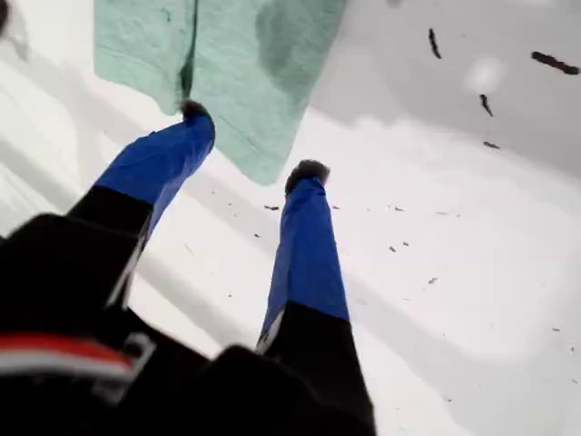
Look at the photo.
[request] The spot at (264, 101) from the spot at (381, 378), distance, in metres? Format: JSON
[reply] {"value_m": 0.221}
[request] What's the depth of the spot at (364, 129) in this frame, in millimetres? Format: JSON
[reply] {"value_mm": 235}
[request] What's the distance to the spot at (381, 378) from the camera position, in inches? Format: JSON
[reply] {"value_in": 13.3}
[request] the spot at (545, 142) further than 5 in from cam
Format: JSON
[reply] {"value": true}
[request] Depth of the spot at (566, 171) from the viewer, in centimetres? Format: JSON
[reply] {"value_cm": 18.9}
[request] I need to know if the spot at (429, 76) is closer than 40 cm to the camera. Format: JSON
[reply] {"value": true}
